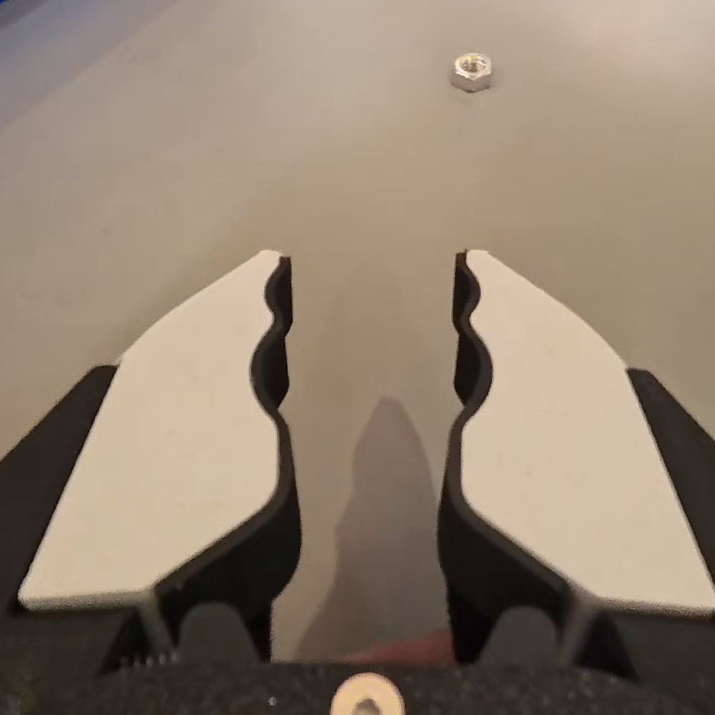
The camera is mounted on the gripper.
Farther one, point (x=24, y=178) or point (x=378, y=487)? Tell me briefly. Point (x=24, y=178), by depth.
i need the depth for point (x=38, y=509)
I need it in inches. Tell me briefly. That's 2.9in.
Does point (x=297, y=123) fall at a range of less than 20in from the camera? yes
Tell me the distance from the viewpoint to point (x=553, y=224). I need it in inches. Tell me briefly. The camera is 8.5in from point (x=553, y=224).
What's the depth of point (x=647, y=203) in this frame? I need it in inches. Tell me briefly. Close to 8.5in.
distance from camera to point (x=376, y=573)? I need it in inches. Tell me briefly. Depth: 6.7in.
